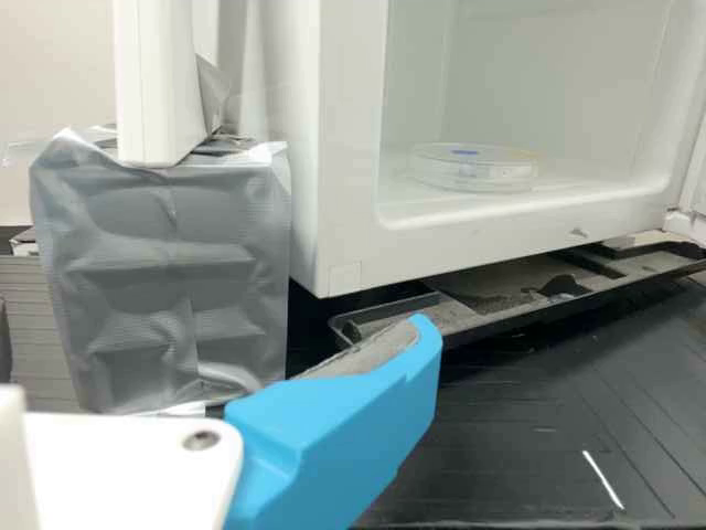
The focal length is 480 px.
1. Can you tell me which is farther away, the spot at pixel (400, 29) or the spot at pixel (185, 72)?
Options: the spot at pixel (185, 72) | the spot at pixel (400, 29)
the spot at pixel (400, 29)
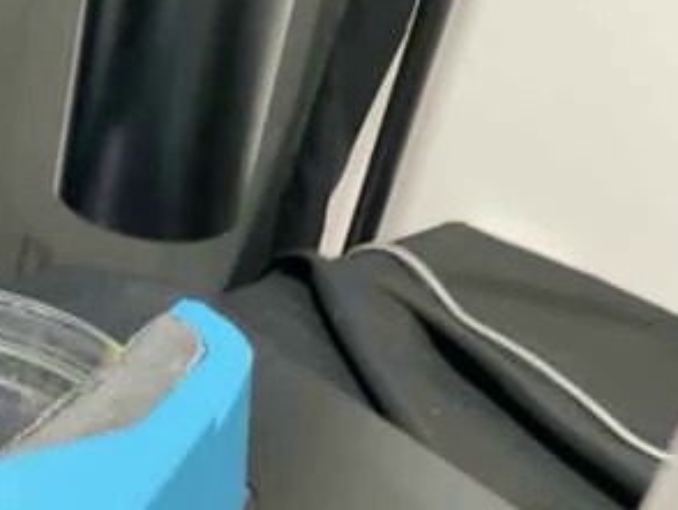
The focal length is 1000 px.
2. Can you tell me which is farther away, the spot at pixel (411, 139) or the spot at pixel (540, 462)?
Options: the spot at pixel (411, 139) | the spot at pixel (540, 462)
the spot at pixel (411, 139)
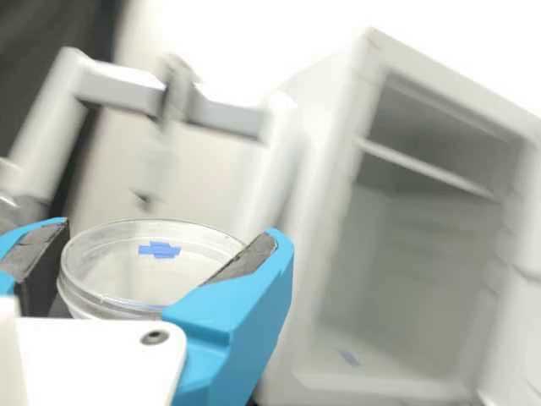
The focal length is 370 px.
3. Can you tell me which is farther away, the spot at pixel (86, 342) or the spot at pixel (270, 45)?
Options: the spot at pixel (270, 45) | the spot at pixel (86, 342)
the spot at pixel (270, 45)
